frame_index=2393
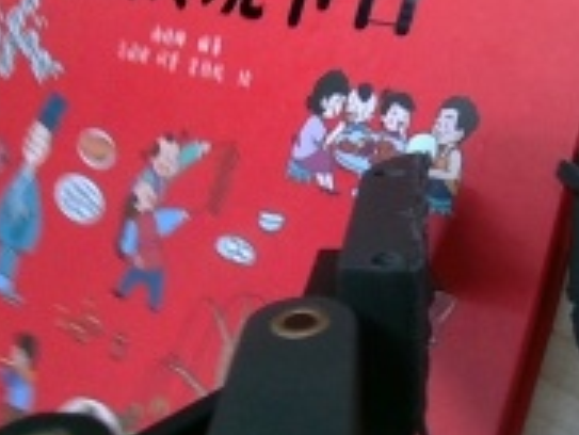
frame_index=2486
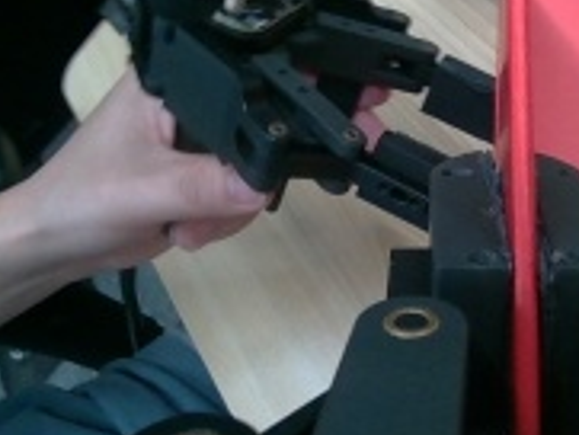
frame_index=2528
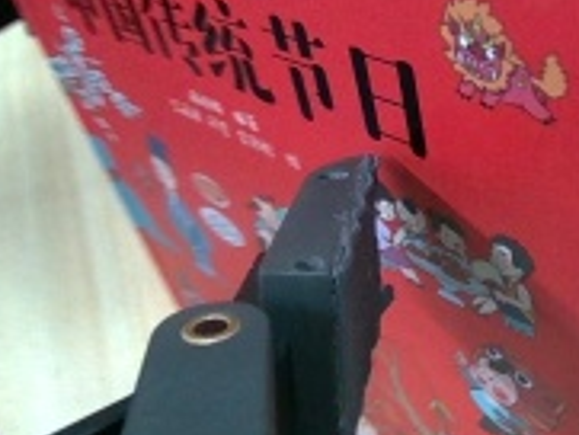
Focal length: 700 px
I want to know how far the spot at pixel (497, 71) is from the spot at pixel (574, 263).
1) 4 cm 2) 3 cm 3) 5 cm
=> 2) 3 cm
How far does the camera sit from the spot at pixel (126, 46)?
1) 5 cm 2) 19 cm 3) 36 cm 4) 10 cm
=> 2) 19 cm
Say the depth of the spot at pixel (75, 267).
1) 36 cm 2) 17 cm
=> 1) 36 cm
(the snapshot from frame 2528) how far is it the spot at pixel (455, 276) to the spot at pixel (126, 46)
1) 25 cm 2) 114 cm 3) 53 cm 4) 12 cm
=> 4) 12 cm
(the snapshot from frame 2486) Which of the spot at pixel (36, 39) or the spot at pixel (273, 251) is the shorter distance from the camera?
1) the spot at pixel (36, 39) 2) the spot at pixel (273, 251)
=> 2) the spot at pixel (273, 251)
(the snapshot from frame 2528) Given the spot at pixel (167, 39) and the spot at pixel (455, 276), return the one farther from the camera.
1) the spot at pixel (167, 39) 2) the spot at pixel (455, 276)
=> 1) the spot at pixel (167, 39)
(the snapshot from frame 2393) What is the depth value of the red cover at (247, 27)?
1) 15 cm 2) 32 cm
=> 1) 15 cm
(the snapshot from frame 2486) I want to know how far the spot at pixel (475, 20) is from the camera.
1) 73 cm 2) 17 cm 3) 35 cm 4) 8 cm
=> 3) 35 cm
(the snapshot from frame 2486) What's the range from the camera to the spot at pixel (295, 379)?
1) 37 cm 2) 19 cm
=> 1) 37 cm
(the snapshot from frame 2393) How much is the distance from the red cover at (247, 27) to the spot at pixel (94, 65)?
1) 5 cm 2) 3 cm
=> 1) 5 cm
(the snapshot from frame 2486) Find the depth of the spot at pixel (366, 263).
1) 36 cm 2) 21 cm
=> 1) 36 cm
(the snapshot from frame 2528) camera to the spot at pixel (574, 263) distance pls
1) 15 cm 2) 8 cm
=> 2) 8 cm
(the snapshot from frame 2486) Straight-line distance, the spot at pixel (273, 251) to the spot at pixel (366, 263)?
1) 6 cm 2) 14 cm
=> 1) 6 cm
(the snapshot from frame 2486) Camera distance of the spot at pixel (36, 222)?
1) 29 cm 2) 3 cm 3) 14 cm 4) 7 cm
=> 1) 29 cm
